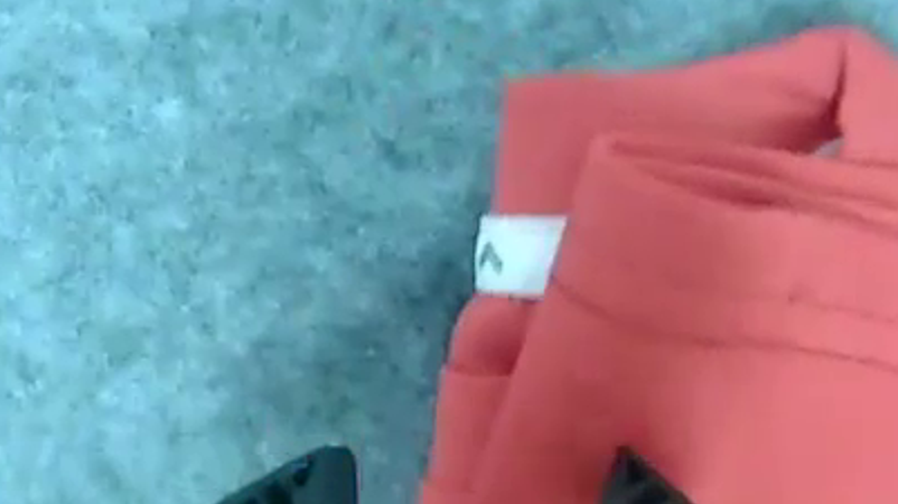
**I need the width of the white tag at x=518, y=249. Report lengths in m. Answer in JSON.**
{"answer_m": 0.011}

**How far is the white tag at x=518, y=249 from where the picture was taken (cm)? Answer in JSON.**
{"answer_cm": 14.2}

